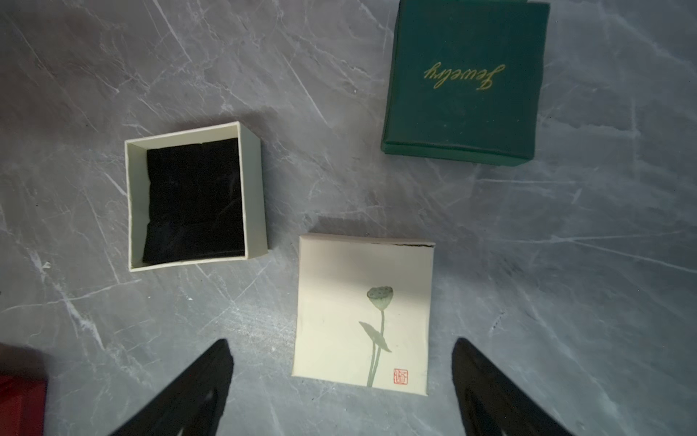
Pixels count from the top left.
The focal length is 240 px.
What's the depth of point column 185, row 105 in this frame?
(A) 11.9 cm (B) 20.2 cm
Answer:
(B) 20.2 cm
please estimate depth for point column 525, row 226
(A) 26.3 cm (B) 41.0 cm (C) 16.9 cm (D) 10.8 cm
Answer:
(C) 16.9 cm
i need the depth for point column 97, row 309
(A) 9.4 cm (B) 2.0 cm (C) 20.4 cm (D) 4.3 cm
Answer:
(C) 20.4 cm
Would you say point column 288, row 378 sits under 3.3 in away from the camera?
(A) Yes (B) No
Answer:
(B) No
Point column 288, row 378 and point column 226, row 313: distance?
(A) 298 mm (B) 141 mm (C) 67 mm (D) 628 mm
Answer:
(C) 67 mm
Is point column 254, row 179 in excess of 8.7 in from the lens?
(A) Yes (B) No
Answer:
(B) No
